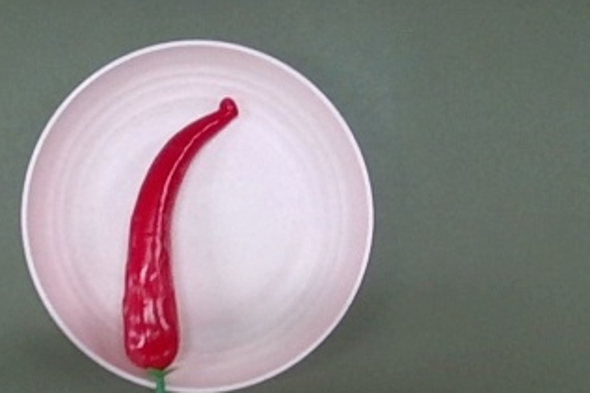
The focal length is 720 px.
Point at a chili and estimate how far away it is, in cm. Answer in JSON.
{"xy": [153, 252], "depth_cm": 41.0}
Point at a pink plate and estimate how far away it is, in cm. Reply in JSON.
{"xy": [280, 244], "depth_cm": 42.6}
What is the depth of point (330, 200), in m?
0.42
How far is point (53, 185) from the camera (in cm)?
41.2
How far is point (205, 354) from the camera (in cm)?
42.5
